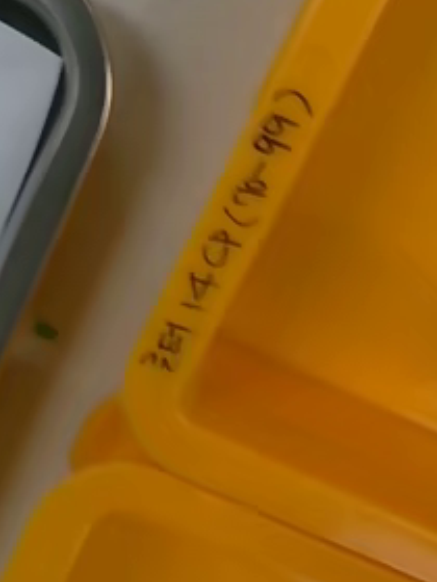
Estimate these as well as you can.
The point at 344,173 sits 10.3 inches from the camera.
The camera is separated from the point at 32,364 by 11.1 inches.
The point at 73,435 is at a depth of 11.4 inches.
